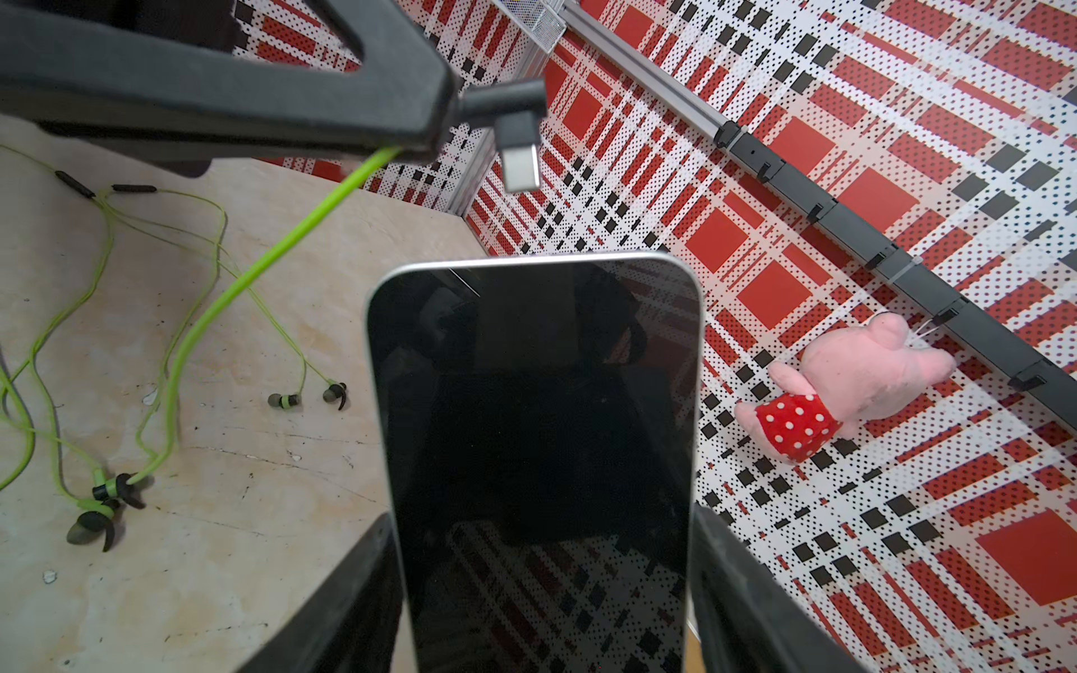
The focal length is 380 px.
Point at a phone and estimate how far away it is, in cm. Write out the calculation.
Position in the image: (536, 358)
Endpoints: (387, 471), (692, 460)
Size in pixels = sqrt((692 - 387)^2 + (471 - 460)^2) = 305 px
Actual size: about 6.8 cm
Distance = focal length * actual size / size in pixels = 380 * 6.8 / 305 = 8.5 cm
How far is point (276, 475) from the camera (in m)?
0.33
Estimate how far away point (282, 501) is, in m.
0.32
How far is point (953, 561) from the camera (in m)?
0.43
